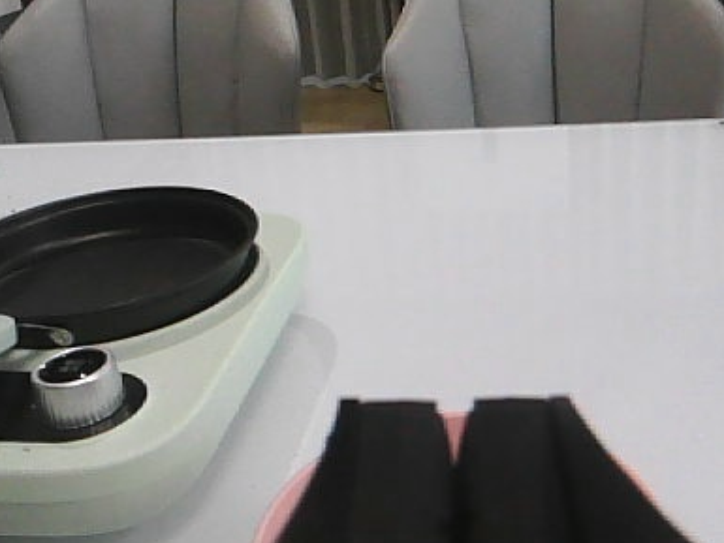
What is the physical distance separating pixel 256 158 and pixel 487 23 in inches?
21.61

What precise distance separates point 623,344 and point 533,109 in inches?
33.70

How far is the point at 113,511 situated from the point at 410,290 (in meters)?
0.270

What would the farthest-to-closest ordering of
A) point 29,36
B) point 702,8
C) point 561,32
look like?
point 29,36 → point 561,32 → point 702,8

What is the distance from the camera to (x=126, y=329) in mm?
451

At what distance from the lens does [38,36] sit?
147.0 cm

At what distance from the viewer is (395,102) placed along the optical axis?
4.078 ft

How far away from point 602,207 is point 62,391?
450 mm

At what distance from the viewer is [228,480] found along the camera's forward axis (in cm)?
43.9

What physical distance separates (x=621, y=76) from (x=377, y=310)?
82.3 centimetres

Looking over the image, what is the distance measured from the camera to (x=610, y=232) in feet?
2.148

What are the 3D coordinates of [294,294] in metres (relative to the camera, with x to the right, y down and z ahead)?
(-0.038, 0.012, 0.528)

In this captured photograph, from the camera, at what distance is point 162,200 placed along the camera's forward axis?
1.899 feet

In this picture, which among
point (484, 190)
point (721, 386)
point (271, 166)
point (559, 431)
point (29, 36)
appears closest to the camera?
point (559, 431)

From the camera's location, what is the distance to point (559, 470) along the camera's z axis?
9.9 centimetres

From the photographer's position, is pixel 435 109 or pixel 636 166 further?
pixel 435 109

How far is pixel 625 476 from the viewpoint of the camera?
0.096m

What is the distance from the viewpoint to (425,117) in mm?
1260

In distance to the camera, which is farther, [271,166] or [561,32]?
[561,32]

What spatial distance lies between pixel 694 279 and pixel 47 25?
120.1 centimetres

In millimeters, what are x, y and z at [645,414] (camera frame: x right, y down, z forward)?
(140, 71, 453)

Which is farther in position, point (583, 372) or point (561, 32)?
point (561, 32)

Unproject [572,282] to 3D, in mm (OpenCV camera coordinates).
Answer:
(136, 7, 589)
